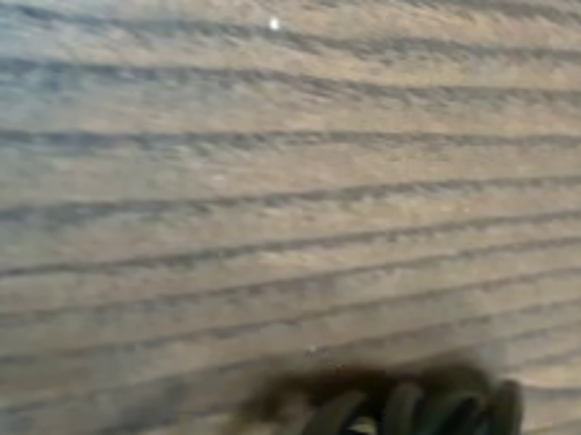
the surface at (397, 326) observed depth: 14.3 centimeters
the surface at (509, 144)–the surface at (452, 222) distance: 1.7 centimeters
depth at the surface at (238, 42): 10.0 centimeters
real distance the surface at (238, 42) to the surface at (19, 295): 3.8 centimeters
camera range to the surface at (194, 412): 11.7 centimeters
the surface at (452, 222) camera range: 14.2 centimeters
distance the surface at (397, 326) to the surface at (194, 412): 4.2 centimeters
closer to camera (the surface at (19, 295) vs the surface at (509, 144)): the surface at (19, 295)
